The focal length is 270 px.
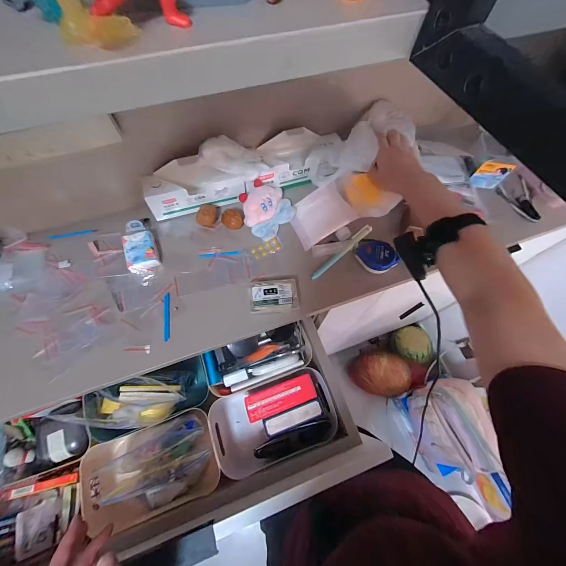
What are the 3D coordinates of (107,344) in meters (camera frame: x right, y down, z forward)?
(-0.267, 0.094, 0.406)

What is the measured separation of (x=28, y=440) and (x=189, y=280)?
1.218 feet

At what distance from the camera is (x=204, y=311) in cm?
44.8

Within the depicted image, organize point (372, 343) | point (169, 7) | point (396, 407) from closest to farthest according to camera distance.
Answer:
point (169, 7) → point (396, 407) → point (372, 343)

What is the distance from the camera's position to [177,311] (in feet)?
1.430

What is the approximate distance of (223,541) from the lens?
34.1 cm

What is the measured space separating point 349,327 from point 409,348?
0.322 metres

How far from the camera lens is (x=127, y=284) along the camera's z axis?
1.472ft

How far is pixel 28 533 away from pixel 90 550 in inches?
11.35

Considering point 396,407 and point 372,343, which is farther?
point 372,343

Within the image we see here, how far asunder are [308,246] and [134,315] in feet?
1.036

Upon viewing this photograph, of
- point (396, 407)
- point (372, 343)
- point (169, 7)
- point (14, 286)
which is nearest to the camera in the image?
point (169, 7)

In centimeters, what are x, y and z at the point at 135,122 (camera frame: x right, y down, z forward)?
(-22.1, -24.1, 40.1)

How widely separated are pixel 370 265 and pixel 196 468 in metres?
0.475

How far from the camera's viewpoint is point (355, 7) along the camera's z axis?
131mm

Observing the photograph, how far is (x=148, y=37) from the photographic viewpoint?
4.18 inches

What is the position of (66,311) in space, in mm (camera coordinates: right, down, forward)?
(-342, 45, 421)

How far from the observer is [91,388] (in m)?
0.382

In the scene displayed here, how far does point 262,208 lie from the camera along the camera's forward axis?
19.08 inches

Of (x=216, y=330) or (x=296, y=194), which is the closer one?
(x=216, y=330)

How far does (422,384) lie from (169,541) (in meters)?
1.159

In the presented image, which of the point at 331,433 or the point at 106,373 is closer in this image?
the point at 106,373

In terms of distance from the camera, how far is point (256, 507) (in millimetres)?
364
